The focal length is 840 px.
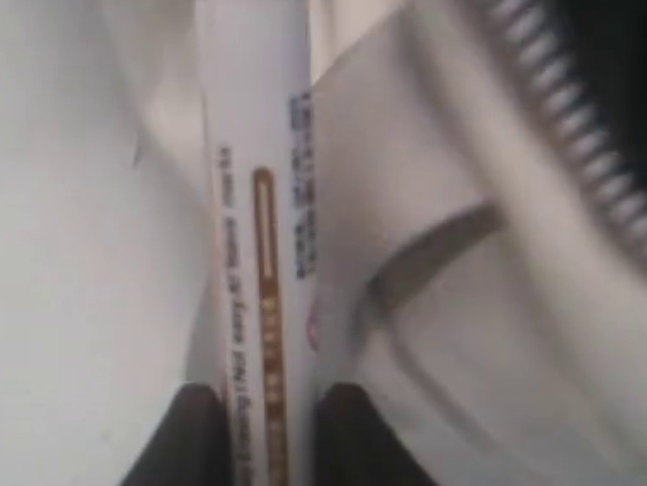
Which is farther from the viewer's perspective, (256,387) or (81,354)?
(81,354)

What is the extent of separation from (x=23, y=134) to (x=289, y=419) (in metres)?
0.150

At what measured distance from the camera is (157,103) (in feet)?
0.748

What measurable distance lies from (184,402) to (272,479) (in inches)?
0.64

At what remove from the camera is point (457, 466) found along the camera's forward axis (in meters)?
0.236

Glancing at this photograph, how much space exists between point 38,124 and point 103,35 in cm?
3.0

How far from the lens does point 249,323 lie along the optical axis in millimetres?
98

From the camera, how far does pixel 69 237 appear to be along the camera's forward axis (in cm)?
22.3

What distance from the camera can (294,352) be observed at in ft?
0.329

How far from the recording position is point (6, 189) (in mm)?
220

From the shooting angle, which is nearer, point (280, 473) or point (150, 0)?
point (280, 473)

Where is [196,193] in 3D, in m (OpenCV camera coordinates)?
(-0.035, -0.014, 0.230)

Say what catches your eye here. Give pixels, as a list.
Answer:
- zipper teeth [594,146]
- grey strap [423,244]
- white marker [253,181]

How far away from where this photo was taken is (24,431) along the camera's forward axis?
0.719 ft

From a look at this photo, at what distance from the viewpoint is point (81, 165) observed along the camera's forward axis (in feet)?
0.735

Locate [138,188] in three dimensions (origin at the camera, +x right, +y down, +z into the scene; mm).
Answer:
(-50, -15, 227)
